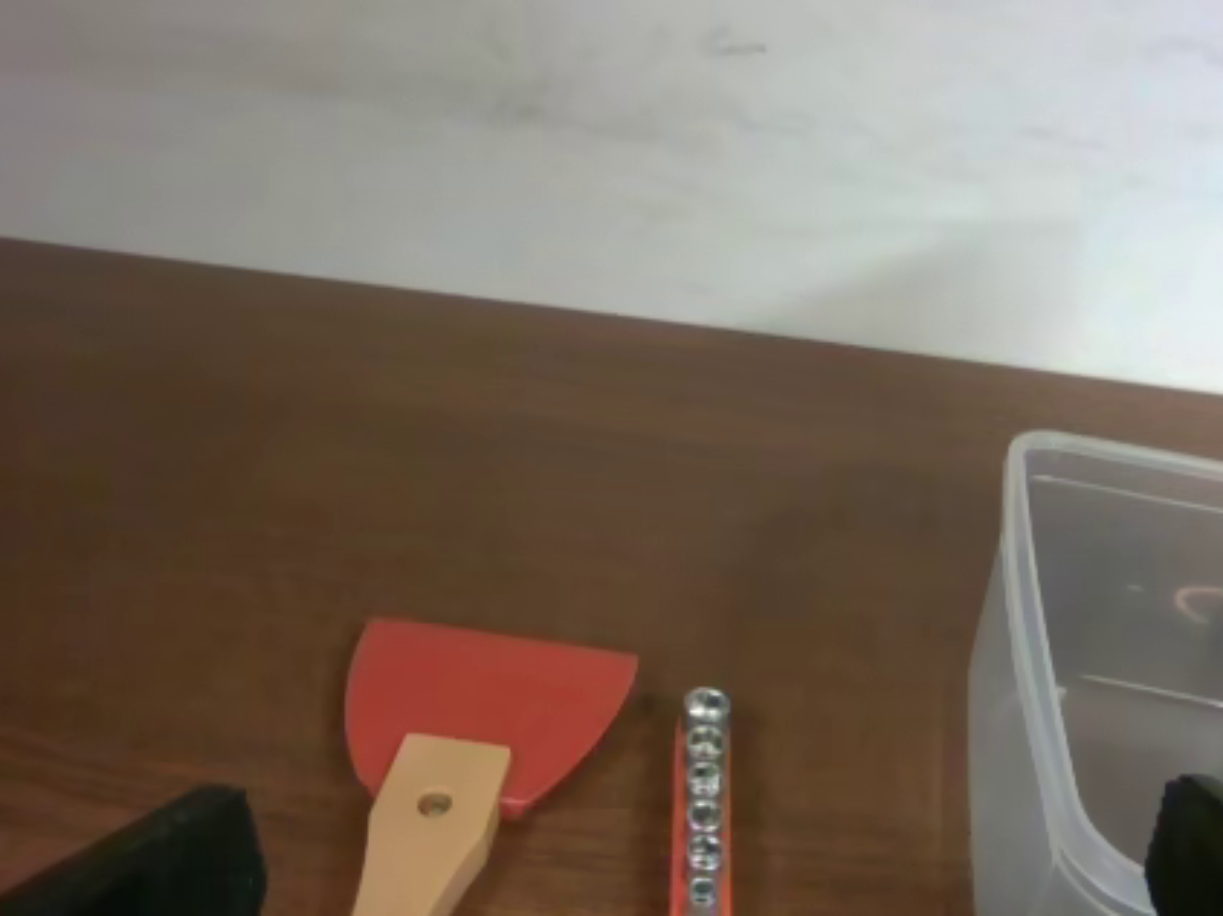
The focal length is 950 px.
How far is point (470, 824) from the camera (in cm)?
26.8
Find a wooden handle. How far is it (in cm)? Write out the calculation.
Pixel: (436, 801)
Edges: (364, 869), (458, 896)
Span in pixels = √((458 - 364)² + (896 - 869)²) = 98 px
Actual span ≈ 2.6 cm
Depth = focal length · actual span / span in pixels = 950 · 2.6 / 98 = 25.2 cm
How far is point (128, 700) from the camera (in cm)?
31.1
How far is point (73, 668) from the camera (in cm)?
31.9
